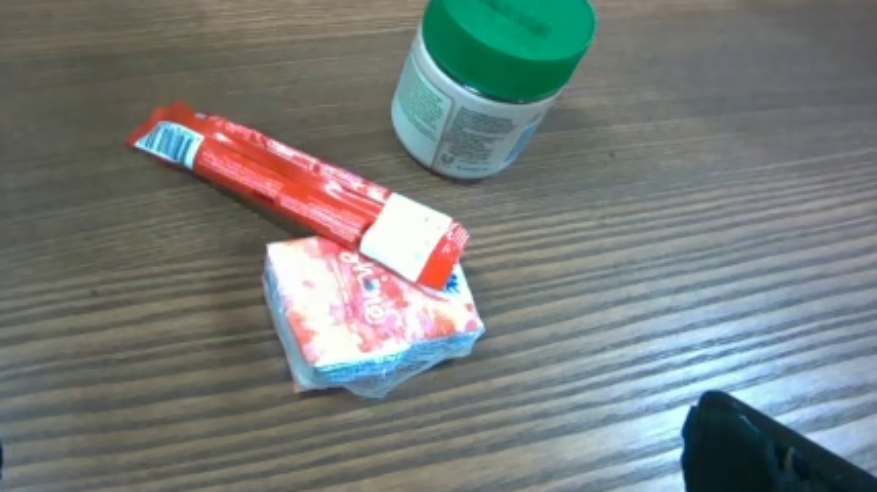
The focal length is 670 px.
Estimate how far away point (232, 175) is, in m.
0.27
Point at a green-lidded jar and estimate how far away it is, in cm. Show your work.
Pixel: (509, 27)
Opposite edges: (420, 30), (554, 97)
Size in pixels = sqrt((554 - 420)^2 + (97 - 30)^2) = 150 px
Actual size: about 6.0 cm
Distance = focal length * actual size / size in pixels = 670 * 6.0 / 150 = 26.8 cm
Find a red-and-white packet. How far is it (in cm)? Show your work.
Pixel: (376, 222)
Opposite edges: (286, 213), (313, 158)
Size in pixels = sqrt((313 - 286)^2 + (213 - 158)^2) = 61 px
Actual size: about 2.5 cm
Distance = focal length * actual size / size in pixels = 670 * 2.5 / 61 = 27.5 cm
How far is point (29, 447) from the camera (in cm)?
22.3
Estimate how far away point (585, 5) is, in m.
0.27
